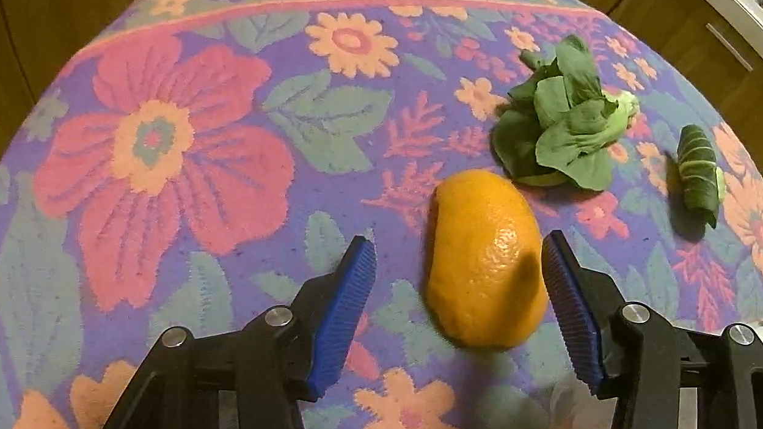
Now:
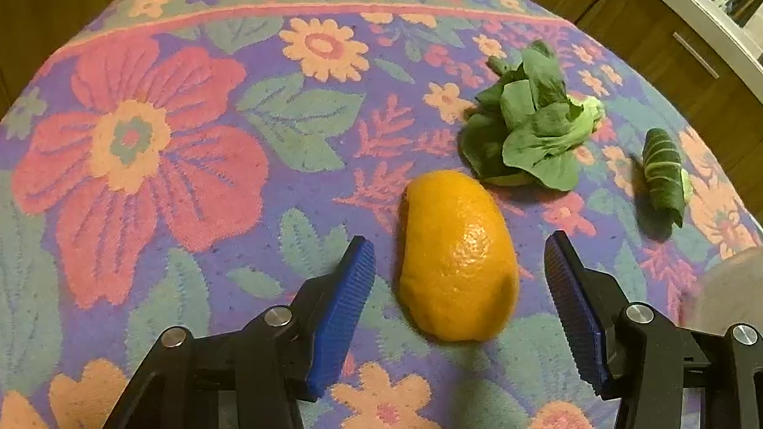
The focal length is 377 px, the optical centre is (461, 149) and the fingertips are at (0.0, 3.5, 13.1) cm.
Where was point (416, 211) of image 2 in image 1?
[446, 213]
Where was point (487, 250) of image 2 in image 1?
[518, 256]
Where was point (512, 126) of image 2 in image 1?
[545, 125]
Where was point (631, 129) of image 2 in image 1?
[665, 126]
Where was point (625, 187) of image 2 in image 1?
[659, 185]
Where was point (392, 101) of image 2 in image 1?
[422, 98]
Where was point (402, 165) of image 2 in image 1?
[432, 165]
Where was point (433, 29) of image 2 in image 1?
[464, 22]
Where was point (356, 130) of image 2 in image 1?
[385, 129]
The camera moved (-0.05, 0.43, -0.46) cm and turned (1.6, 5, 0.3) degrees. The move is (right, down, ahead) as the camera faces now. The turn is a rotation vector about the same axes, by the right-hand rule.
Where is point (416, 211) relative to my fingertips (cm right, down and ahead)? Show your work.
In image 1: (446, 213)
Lens distortion: small
Corrected for the turn = (446, 213) rotated by (-1.6, -5, -0.3) degrees = (413, 225)
Disparity in y = 225 - 211 = 14 px
Pixels from centre = 225 - 149 = 76 px
Depth = (focal length * move down - pixels from centre * move ahead) / disparity = (377 * 0.43 - 76 * (-0.46)) / 14 = (162.11 - (-34.96)) / 14 = 197.07 / 14 = 14.1 cm
Right of the camera = (x - centre x) * depth / focal length = (416 - 461) * 14.1 / 377 = -1.7 cm
Down from the camera = (y - centre y) * depth / focal length = (211 - 149) * 14.1 / 377 = 2.3 cm
Offset = (right, down, depth) - fingertips = (-1.7, 2.3, 14.1) - (0.0, 3.5, 13.1) = (-1.7, -1.2, 1.0) cm
Would the fingertips close on that exact spot? maybe
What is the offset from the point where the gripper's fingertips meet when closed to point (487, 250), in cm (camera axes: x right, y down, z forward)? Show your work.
In image 1: (518, 256)
Lens distortion: small
Corrected for the turn = (518, 256) rotated by (-1.6, -5, -0.3) degrees = (486, 266)
Disparity in y = 266 - 250 = 16 px
Pixels from centre = 266 - 149 = 117 px
Depth = (focal length * move down - pixels from centre * move ahead) / disparity = (377 * 0.43 - 117 * (-0.46)) / 16 = (162.11 - (-53.82)) / 16 = 215.93 / 16 = 13.5 cm
Right of the camera = (x - centre x) * depth / focal length = (487 - 461) * 13.5 / 377 = 0.9 cm
Down from the camera = (y - centre y) * depth / focal length = (250 - 149) * 13.5 / 377 = 3.6 cm
Offset = (right, down, depth) - fingertips = (0.9, 3.6, 13.5) - (0.0, 3.5, 13.1) = (0.9, 0.1, 0.4) cm
Would the fingertips close on that exact spot? yes
